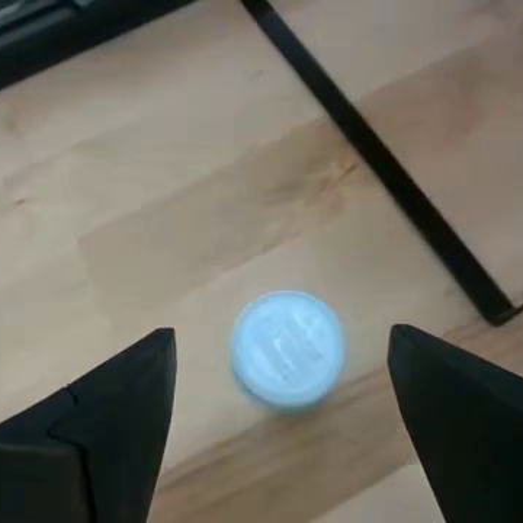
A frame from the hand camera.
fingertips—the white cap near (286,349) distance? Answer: Around 4 mm, I'd say.
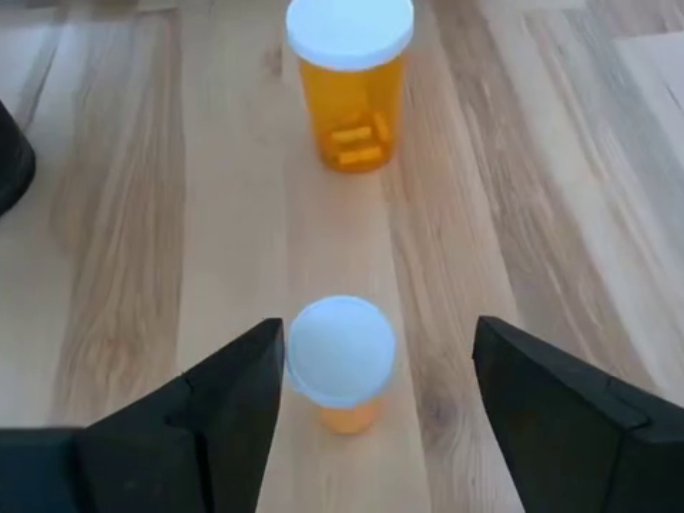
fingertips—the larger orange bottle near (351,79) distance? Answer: Around 100 mm, I'd say.
